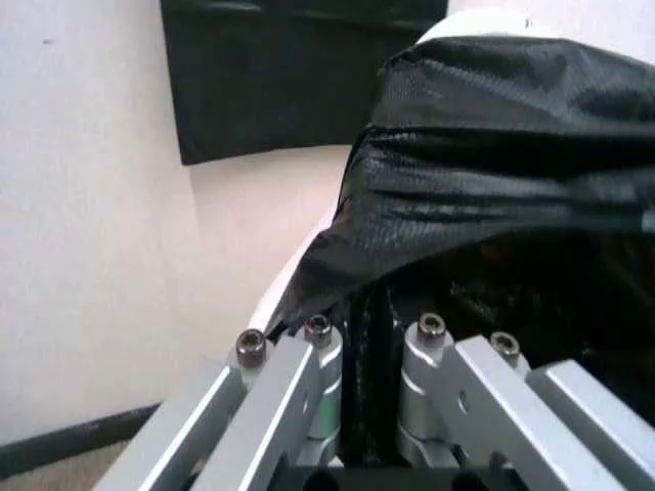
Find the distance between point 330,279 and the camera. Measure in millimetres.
104 mm
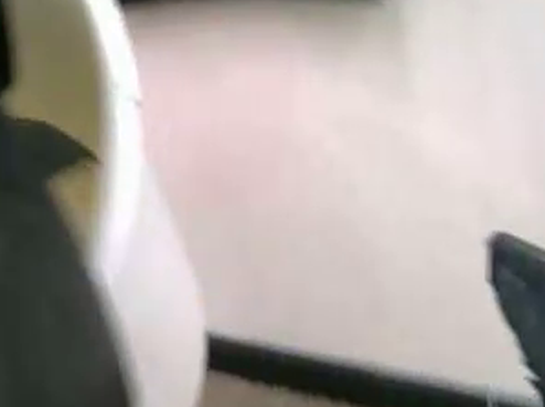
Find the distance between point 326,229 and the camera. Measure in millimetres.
632 mm
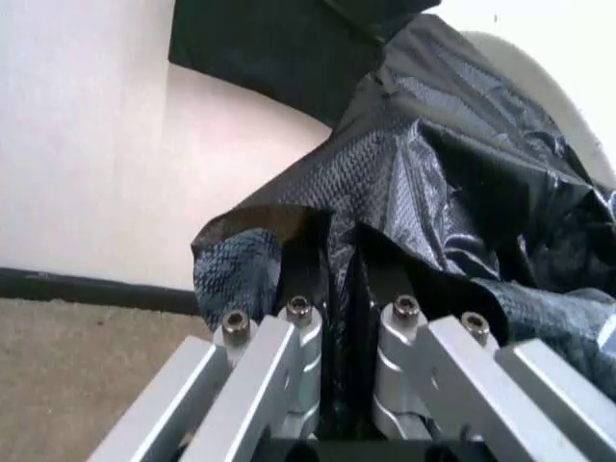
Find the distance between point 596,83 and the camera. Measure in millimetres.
593 mm
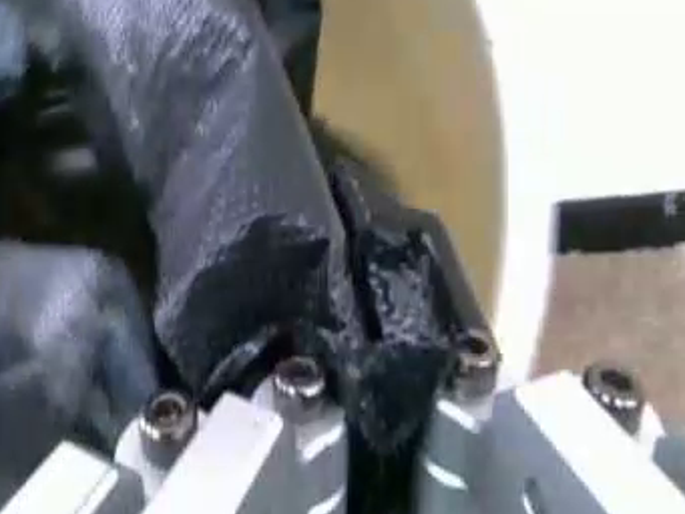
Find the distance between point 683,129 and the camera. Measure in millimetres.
595 mm
